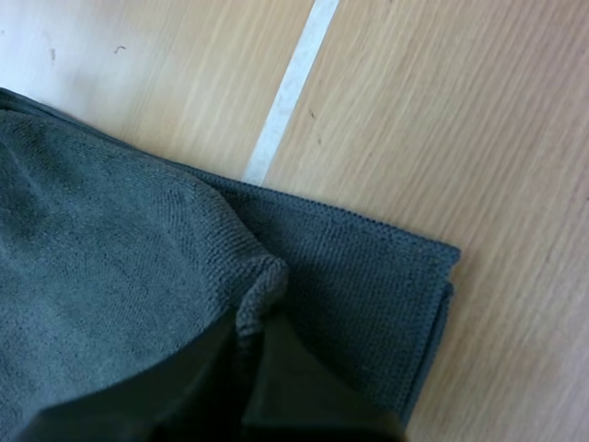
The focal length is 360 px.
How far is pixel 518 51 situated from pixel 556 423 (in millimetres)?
125

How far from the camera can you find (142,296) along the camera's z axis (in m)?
0.170

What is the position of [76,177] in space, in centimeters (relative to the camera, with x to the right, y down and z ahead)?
(-12.3, -2.6, 19.7)

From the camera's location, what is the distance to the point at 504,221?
0.123m

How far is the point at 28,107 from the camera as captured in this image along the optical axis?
0.803ft

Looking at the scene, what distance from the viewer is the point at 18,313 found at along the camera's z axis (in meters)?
0.208

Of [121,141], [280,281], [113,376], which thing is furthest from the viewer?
[121,141]

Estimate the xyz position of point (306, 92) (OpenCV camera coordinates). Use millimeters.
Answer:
(3, -59, 160)

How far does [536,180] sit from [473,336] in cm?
5.8

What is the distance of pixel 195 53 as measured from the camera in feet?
0.626

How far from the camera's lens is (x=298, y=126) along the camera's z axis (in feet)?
0.527

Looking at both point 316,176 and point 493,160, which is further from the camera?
point 316,176

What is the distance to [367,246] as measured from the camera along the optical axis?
0.132 metres

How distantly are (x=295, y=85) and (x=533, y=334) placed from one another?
13.6 cm

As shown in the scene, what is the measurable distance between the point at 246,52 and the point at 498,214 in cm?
13.6

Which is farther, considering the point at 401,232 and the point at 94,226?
the point at 94,226

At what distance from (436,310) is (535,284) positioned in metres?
0.033

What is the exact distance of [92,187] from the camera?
7.53 inches

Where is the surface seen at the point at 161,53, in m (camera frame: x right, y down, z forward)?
(-0.078, -0.097, 0.202)

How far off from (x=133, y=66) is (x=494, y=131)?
0.198 metres

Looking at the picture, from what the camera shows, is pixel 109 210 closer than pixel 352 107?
No

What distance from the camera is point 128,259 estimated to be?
0.579 feet

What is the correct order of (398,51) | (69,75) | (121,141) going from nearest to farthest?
(398,51)
(121,141)
(69,75)
